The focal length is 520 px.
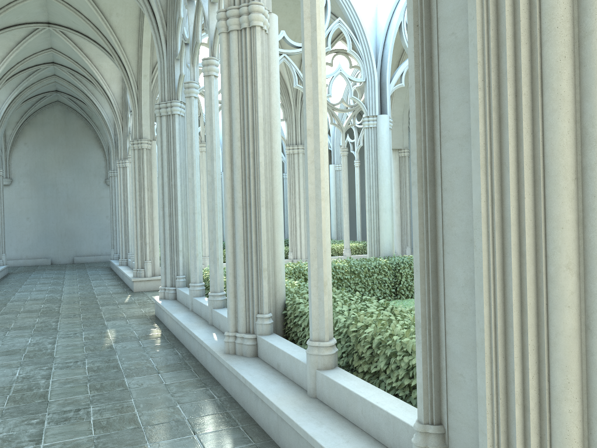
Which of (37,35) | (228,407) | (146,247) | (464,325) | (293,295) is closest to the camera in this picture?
(464,325)

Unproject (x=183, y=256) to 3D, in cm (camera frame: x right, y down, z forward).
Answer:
(-216, 61, 975)

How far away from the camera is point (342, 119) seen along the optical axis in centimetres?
2114

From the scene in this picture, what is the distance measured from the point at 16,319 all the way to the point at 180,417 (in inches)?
270

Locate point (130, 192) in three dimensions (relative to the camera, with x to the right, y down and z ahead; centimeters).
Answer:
(-546, -103, 1683)

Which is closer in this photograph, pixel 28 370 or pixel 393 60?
pixel 28 370

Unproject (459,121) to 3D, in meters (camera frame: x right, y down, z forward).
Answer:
(0.71, -0.45, 2.27)

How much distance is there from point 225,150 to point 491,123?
3.88m

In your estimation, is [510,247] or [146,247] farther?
[146,247]

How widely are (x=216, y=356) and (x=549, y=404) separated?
4151mm

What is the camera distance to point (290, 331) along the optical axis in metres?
5.69

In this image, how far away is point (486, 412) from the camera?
2.06 metres

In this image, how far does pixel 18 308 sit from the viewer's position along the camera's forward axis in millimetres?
11393

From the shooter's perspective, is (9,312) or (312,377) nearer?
(312,377)

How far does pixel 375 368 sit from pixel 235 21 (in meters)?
3.79

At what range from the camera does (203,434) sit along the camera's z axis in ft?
14.2

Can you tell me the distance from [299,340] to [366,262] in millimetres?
5182

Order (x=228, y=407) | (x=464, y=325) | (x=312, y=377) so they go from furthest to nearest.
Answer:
(x=228, y=407) > (x=312, y=377) > (x=464, y=325)

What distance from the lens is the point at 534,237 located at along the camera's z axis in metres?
2.02

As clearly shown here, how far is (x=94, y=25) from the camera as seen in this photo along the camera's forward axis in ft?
44.7

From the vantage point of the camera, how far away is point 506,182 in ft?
6.64

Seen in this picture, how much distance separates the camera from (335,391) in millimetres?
3818

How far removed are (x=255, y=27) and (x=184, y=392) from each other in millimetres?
3901
